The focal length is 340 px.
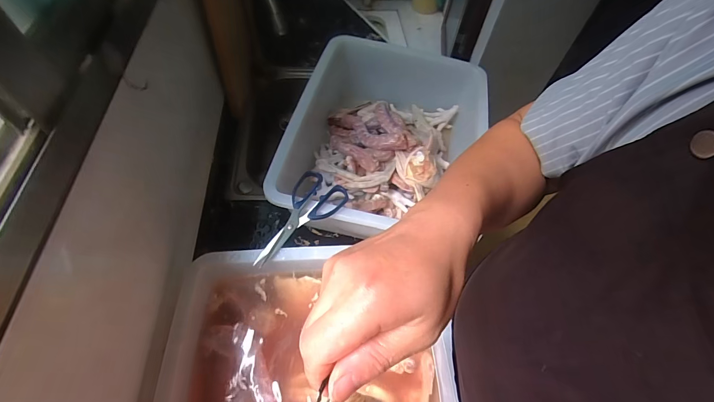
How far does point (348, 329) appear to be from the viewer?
6.97 inches

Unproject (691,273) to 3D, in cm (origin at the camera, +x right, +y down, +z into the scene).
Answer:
(17.2, 3.7, 17.6)

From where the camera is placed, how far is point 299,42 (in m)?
1.031

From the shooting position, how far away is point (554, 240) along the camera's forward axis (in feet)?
0.867

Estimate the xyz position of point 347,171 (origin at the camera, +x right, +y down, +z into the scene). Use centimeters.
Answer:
(-1.9, -6.2, 72.9)

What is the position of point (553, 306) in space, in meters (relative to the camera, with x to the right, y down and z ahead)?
(0.146, 0.079, 0.255)

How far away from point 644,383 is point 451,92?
79.9 cm

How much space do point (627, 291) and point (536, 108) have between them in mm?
185

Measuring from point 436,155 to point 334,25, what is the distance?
30.91 inches

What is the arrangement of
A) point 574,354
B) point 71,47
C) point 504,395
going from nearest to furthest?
point 574,354 → point 504,395 → point 71,47

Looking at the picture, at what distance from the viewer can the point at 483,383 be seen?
0.319 m

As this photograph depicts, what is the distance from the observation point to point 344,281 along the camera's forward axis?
0.191m

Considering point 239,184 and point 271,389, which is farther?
point 239,184

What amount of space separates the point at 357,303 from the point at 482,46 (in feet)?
4.392

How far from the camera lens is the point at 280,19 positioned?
0.688 meters

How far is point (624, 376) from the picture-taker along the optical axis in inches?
7.85

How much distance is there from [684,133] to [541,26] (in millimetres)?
1439

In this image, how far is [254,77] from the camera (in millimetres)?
922

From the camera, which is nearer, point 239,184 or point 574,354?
point 574,354

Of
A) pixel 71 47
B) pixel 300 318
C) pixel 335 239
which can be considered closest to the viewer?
pixel 71 47

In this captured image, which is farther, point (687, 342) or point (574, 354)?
point (574, 354)

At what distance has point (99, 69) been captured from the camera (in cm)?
36.5

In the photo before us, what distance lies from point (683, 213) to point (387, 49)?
776 mm
